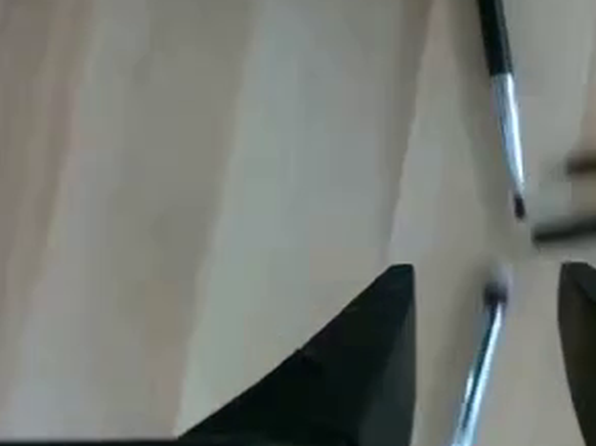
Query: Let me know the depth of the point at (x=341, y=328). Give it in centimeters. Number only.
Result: 8.2
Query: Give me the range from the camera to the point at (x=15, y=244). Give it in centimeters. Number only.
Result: 19.4
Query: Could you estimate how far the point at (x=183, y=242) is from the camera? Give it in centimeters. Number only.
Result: 18.4
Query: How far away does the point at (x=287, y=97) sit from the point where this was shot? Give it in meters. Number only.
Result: 0.179
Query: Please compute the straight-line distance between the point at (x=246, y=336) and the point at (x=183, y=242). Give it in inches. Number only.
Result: 1.2
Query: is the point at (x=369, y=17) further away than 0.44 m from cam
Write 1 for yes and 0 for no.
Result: 0
